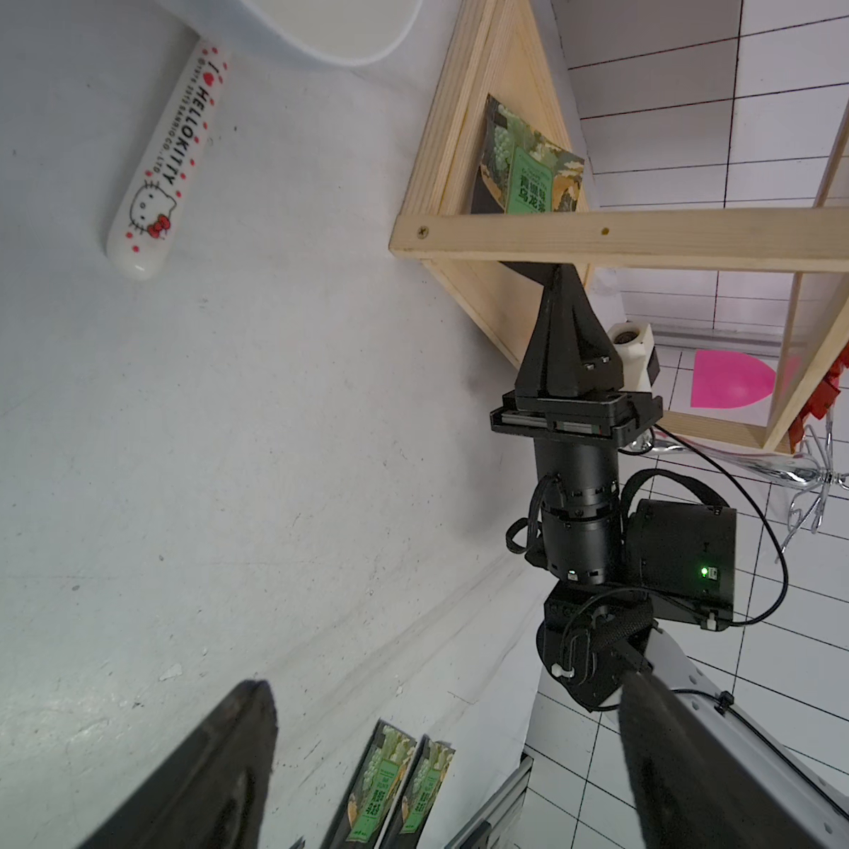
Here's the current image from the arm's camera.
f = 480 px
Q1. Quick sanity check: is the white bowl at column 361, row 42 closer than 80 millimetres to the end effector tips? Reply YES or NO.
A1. NO.

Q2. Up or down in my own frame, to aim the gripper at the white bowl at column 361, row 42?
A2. Up.

